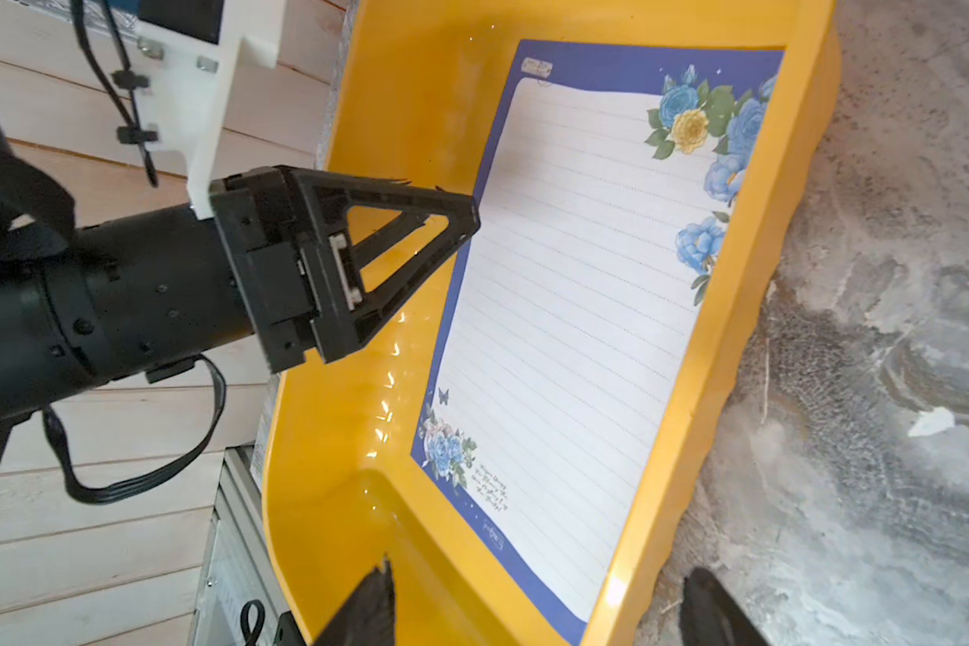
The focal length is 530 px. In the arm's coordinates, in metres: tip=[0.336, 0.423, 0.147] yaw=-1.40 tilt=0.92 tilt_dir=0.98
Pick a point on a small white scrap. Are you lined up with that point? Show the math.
Small white scrap: at (938, 418)
Going straight down, the gripper lands at: (789, 490)
Offset right in the image ≈ 0.044 m
Offset up in the image ≈ 0.026 m
Image right, in the arm's axes = (cos(yaw), sin(yaw)) = (cos(-1.40), sin(-1.40)) = (0.170, -0.985)
Image up, in the arm's axes = (-sin(yaw), cos(yaw)) = (0.985, 0.170)
Move = offset right * image right + offset up * image up = 0.044 * (0.170, -0.985) + 0.026 * (0.985, 0.170) = (0.033, -0.039) m
Goal = tip + move = (0.336, 0.423) + (0.033, -0.039) = (0.369, 0.384) m
Distance to move = sqrt(0.033^2 + (-0.039)^2) = 0.051 m
Lined up (within 0.02 m)? 0.051 >= 0.02, so no
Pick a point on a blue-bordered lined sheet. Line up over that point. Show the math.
Blue-bordered lined sheet: at (625, 128)
Going straight down, the gripper lands at: (789, 490)
Offset right in the image ≈ -0.064 m
Offset up in the image ≈ 0.142 m
Image right, in the arm's axes = (cos(yaw), sin(yaw)) = (cos(-1.40), sin(-1.40)) = (0.170, -0.985)
Image up, in the arm's axes = (-sin(yaw), cos(yaw)) = (0.985, 0.170)
Move = offset right * image right + offset up * image up = -0.064 * (0.170, -0.985) + 0.142 * (0.985, 0.170) = (0.129, 0.087) m
Goal = tip + move = (0.336, 0.423) + (0.129, 0.087) = (0.465, 0.510) m
Distance to move = sqrt(0.129^2 + 0.087^2) = 0.156 m
Lined up before moving (within 0.02 m)? 0.156 >= 0.02, so no
